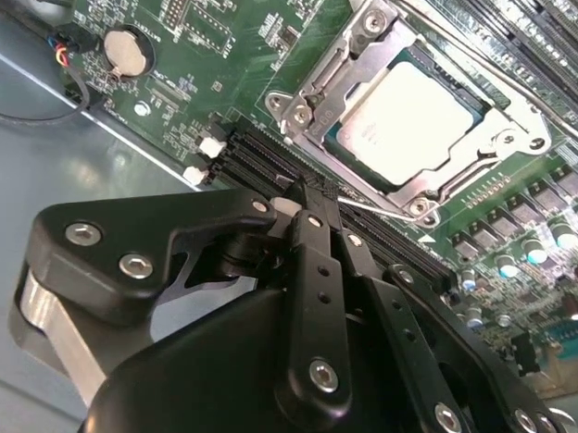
**Question:** how far away is the cpu @ (408, 120) from the camera in this shot
Reply in plain English.
**Answer:** The depth is 14.6 cm.

**Question:** Please report the distance between the lens and the spot at (126, 17). Reply in plain English.
**Answer:** About 15.6 cm from the camera.

**Question:** Find the depth of the spot at (229, 124). Reply in plain English.
**Answer:** It's 16.2 cm away.

